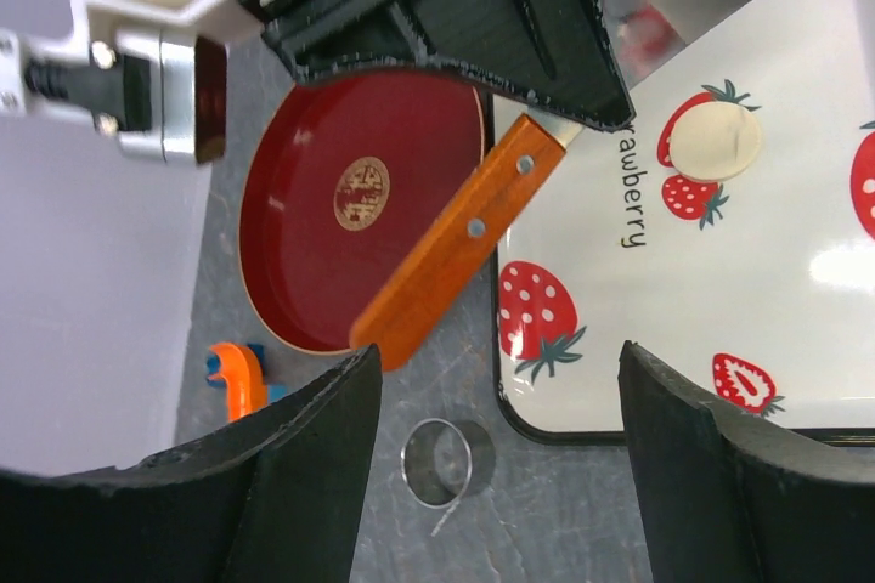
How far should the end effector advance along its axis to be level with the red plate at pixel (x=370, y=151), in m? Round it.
0.34 m

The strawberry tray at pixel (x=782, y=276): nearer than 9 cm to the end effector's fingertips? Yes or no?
no

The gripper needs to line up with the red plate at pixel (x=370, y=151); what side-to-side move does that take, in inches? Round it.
left by 5 in

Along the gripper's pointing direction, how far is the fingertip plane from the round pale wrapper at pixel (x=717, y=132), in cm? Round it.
21 cm

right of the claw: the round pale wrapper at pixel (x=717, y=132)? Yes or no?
yes

